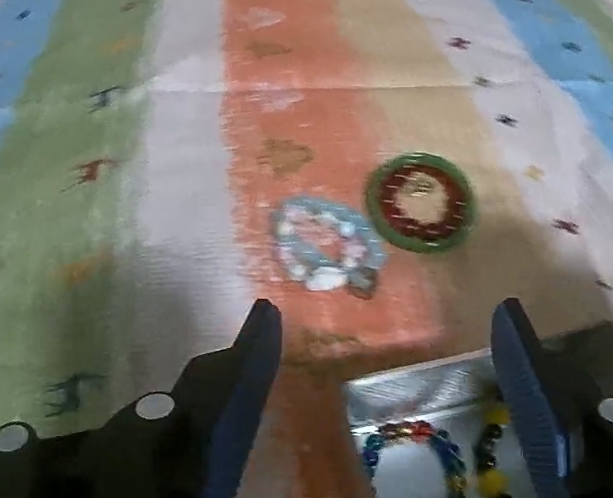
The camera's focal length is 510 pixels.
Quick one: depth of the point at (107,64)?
408 mm.
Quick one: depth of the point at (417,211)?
338 mm.
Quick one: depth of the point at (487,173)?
364 mm.
